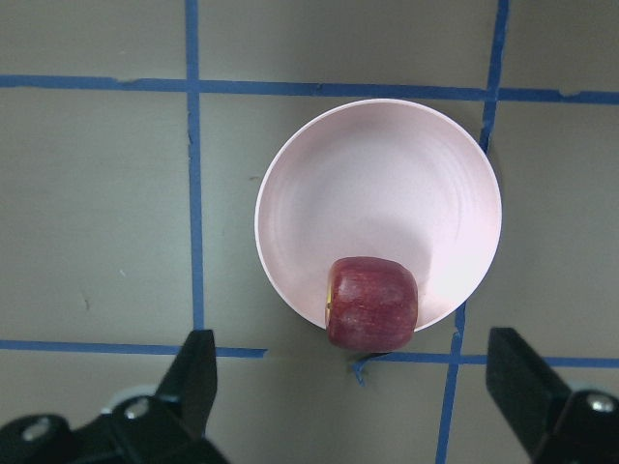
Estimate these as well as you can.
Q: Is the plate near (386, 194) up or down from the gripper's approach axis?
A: It's up.
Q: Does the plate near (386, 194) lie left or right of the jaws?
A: Right for the plate near (386, 194).
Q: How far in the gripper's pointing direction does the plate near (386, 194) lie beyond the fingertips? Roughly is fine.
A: Approximately 0.23 meters.
